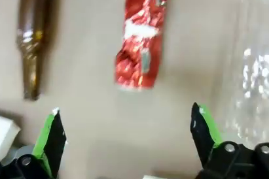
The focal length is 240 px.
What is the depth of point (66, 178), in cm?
38.6
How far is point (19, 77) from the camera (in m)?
0.392
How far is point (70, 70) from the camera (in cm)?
35.7
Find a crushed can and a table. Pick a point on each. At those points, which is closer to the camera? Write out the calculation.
Crushed can: at (141, 42), depth ≈ 27.6 cm
Table: at (78, 61), depth ≈ 35.2 cm
Comparison: 27.6 < 35.2
Closer: crushed can
